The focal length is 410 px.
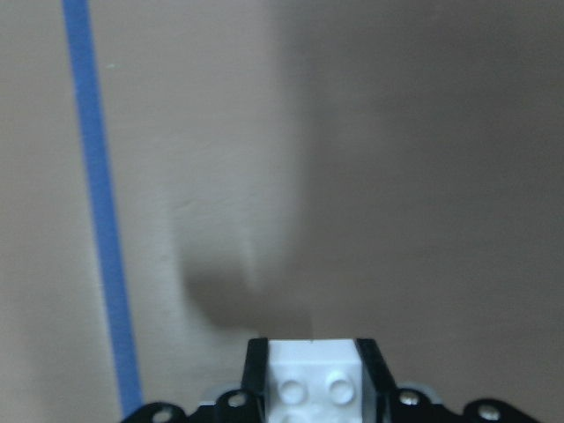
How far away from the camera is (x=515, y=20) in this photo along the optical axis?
17.6cm

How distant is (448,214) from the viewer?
0.18m

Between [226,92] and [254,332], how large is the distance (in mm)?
110

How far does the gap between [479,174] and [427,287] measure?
0.06 m

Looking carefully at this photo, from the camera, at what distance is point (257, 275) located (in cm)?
18.7

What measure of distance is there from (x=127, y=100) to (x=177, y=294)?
90 millimetres

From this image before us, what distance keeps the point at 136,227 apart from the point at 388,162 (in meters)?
0.12

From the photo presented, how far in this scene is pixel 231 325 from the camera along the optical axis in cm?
18.9

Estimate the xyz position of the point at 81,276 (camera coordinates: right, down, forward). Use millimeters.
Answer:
(-94, 30, 187)

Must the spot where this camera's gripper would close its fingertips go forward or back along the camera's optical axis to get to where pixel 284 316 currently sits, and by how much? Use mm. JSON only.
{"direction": "forward", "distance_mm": 28}

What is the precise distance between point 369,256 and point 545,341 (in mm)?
92

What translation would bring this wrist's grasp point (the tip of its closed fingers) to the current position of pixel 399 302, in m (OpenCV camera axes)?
(0.040, -0.016, 0.027)

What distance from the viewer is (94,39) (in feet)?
0.58

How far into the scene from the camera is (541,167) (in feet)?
0.60

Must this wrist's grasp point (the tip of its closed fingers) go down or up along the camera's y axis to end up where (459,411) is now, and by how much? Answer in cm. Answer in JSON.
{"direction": "down", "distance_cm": 3.6}

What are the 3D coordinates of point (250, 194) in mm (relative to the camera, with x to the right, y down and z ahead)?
(-16, -7, 183)

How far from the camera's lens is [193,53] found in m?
0.18

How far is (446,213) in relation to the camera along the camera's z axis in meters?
0.18

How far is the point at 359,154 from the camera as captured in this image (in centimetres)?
18.2

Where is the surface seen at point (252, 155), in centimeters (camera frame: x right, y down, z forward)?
(-1.5, -2.5, 18.2)

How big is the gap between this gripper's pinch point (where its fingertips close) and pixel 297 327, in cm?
2.9

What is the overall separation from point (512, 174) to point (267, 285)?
0.12 meters
